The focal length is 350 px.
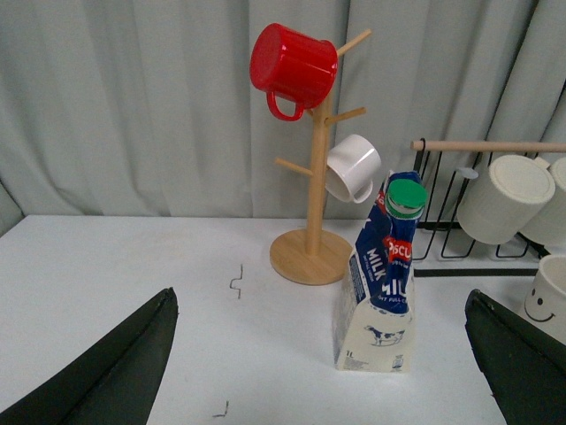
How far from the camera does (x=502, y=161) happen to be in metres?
0.428

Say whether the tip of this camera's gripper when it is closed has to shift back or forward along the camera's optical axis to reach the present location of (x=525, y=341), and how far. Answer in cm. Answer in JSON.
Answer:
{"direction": "back", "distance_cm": 2.4}

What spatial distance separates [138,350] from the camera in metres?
0.078

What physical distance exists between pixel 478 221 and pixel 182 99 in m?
0.422

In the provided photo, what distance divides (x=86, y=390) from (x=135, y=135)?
0.512m

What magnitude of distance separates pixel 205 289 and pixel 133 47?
0.326 m

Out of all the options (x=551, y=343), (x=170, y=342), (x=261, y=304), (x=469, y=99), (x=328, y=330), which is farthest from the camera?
(x=469, y=99)

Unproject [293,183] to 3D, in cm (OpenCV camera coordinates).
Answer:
(1.6, -5.5, 56.6)

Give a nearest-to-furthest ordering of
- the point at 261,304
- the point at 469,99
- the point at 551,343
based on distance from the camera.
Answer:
the point at 551,343
the point at 261,304
the point at 469,99

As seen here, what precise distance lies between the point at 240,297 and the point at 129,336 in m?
0.389

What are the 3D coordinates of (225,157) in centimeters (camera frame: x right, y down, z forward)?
(-8.7, -9.2, 53.8)

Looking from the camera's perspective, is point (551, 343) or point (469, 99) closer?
point (551, 343)

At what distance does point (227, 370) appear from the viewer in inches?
14.50

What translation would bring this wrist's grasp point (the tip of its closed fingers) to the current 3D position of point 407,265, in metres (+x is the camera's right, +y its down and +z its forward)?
(0.090, 0.016, 0.179)

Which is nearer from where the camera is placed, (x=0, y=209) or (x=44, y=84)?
(x=44, y=84)

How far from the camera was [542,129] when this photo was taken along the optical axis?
1.700ft

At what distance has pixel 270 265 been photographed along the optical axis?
0.514 metres

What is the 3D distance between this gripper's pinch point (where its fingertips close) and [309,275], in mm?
381

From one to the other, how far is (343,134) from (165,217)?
0.335 meters

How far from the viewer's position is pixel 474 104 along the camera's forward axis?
494 millimetres

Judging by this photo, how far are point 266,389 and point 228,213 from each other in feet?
1.066

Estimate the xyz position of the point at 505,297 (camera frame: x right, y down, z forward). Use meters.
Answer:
(0.297, 0.107, 0.467)

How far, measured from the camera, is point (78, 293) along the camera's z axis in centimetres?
45.9

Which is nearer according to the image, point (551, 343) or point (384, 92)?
point (551, 343)

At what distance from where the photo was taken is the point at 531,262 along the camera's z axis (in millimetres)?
522

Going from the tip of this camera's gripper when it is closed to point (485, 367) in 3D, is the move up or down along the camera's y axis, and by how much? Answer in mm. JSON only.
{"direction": "down", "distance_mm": 18}

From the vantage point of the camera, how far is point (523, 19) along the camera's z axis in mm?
446
